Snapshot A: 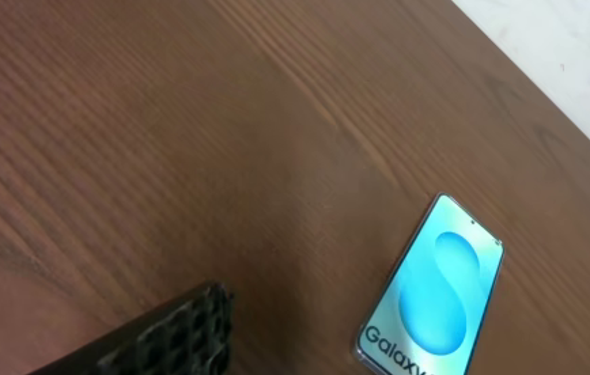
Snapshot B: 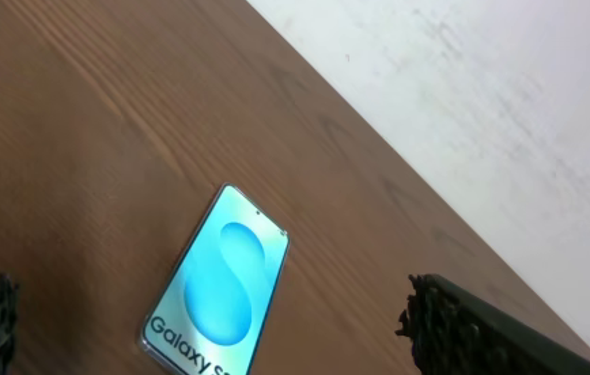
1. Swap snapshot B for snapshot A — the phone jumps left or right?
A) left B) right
B)
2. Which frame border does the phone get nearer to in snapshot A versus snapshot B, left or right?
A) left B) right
B)
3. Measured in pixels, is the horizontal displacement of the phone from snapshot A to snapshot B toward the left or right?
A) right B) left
B)
